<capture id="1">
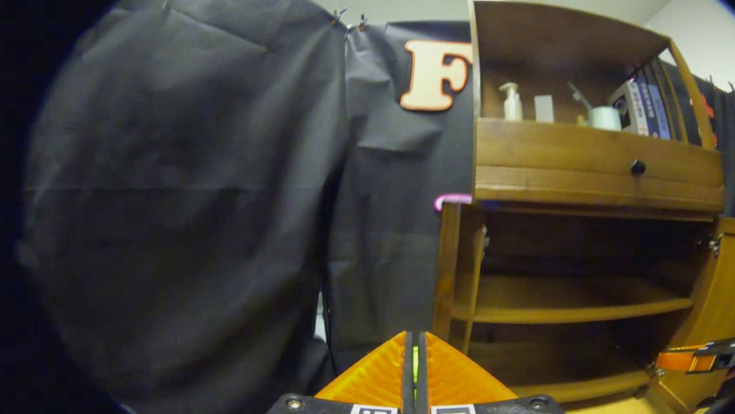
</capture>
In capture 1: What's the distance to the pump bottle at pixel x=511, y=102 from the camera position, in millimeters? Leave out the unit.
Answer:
549
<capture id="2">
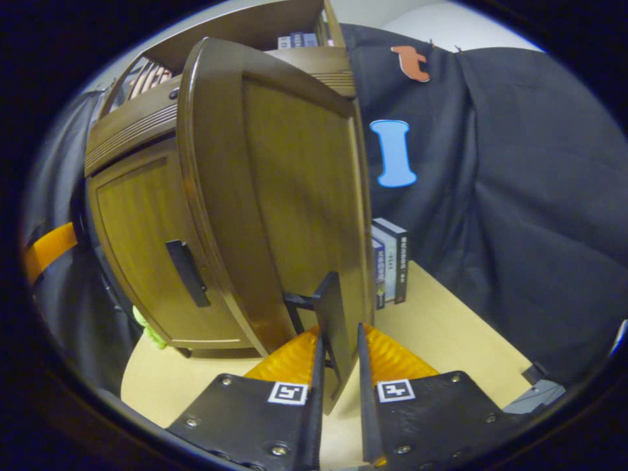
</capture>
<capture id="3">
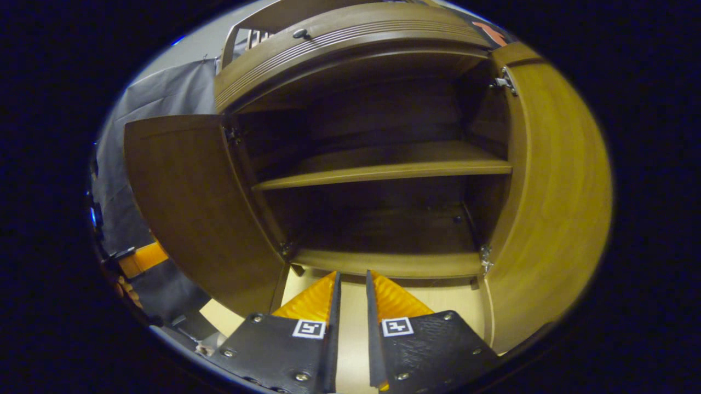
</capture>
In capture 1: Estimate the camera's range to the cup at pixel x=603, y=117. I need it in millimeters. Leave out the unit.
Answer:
386
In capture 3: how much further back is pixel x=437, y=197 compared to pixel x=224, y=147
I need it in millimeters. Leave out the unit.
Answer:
314
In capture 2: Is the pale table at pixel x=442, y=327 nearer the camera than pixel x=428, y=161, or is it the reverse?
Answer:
pale table at pixel x=442, y=327
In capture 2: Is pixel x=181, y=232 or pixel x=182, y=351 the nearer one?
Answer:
pixel x=181, y=232
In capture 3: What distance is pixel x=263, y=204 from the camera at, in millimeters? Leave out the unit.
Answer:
413
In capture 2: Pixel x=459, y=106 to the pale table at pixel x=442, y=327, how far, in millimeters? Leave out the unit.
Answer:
1023
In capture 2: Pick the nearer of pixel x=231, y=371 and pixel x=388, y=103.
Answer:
pixel x=231, y=371
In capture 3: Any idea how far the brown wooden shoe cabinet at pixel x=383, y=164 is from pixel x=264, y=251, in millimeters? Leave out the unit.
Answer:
363
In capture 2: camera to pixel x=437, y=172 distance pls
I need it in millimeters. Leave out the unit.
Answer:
748
